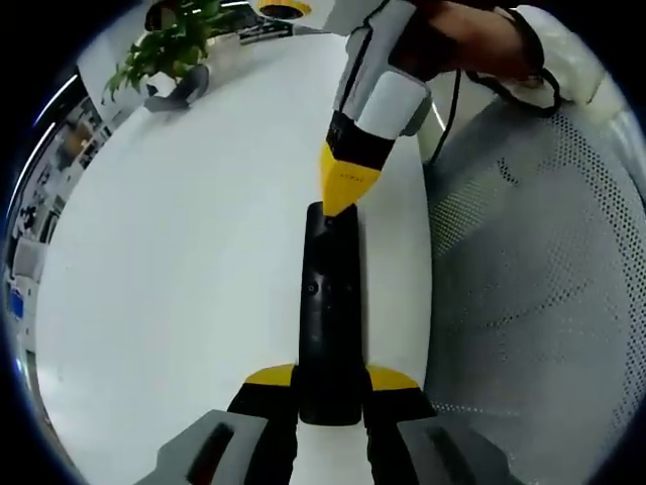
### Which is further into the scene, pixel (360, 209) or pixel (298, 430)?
It's pixel (360, 209).

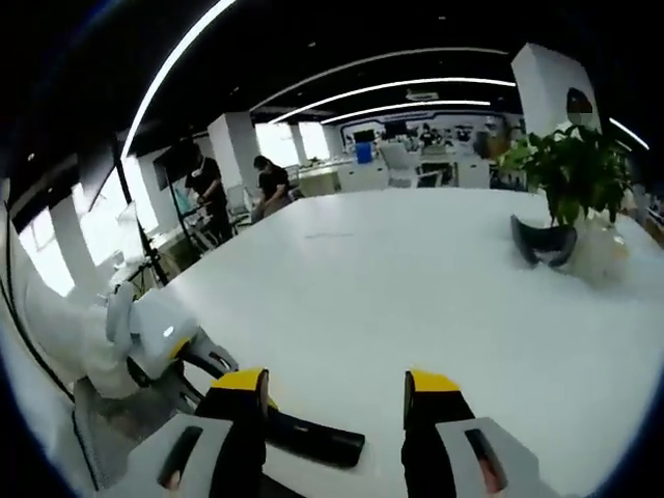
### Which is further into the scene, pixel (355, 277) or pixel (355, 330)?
It's pixel (355, 277).

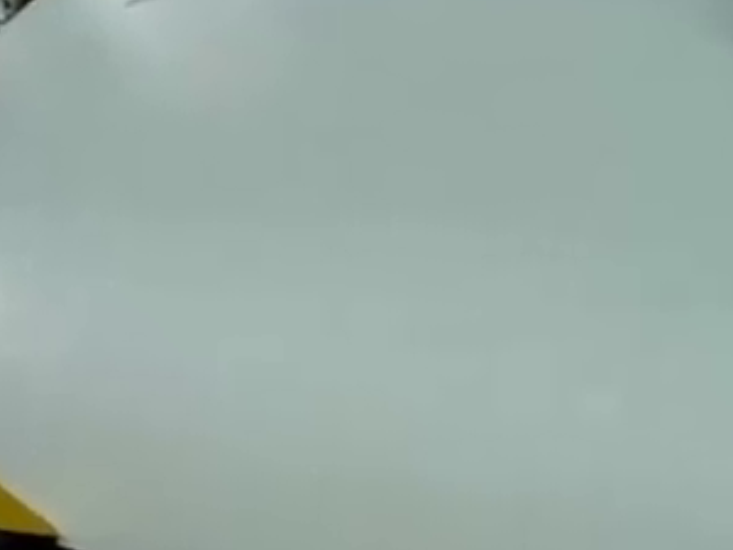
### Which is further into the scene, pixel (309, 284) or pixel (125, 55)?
It's pixel (125, 55).

